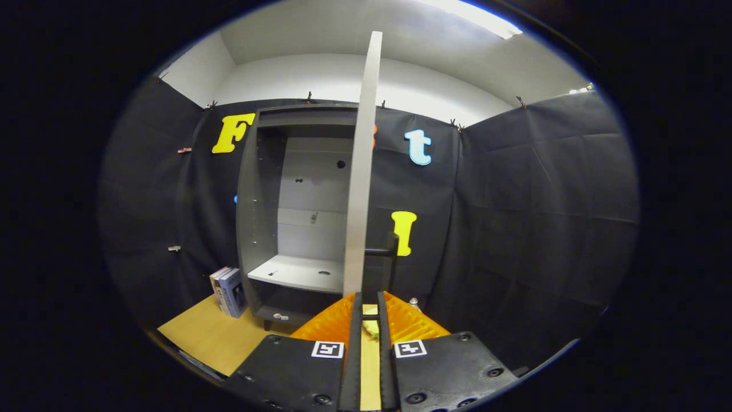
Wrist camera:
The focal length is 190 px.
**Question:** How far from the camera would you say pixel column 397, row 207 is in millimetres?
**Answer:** 1097 millimetres

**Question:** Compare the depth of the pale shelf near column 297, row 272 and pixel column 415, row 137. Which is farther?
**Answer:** pixel column 415, row 137

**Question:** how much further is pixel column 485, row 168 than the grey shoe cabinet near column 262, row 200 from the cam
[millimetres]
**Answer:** 279 millimetres

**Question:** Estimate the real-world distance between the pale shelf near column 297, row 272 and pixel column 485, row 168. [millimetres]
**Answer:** 1098 millimetres

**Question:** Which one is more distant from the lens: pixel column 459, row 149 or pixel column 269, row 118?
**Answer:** pixel column 459, row 149

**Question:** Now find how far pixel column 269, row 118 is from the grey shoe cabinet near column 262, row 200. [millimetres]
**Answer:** 340 millimetres

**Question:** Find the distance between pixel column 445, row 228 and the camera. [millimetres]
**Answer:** 1164 millimetres

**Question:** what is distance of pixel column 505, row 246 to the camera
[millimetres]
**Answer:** 710 millimetres

